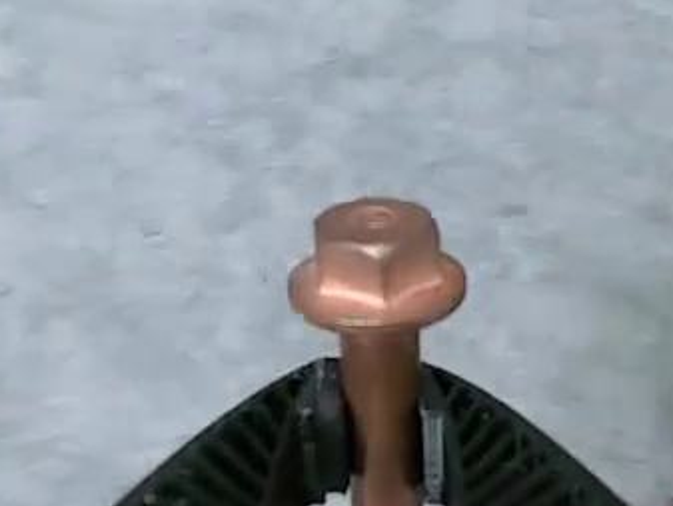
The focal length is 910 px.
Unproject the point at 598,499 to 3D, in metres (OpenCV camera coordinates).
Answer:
(0.029, 0.027, 0.098)

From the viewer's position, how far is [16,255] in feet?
0.939

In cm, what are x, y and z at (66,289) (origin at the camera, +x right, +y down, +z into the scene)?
(-8.1, 1.1, 28.3)

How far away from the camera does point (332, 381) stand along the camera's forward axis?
0.126 metres

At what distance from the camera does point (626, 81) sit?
0.925 ft

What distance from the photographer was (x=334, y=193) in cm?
28.2

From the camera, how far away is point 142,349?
27.9cm

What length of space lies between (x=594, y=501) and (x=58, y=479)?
21.2 cm

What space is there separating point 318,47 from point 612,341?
0.130m

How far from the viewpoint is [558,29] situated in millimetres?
286

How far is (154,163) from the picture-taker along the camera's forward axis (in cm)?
28.7

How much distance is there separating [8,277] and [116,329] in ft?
0.121

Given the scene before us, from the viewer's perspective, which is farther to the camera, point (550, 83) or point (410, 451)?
point (550, 83)

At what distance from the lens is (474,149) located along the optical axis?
0.923 feet

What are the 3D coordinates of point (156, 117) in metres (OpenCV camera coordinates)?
(-0.056, -0.043, 0.289)

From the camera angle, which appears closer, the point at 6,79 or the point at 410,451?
the point at 410,451

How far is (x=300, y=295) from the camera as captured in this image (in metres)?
0.118

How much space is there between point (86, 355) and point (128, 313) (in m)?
0.017

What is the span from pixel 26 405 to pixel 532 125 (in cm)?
17.5

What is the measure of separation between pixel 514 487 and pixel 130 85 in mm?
222

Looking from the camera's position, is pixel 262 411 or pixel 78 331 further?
pixel 78 331
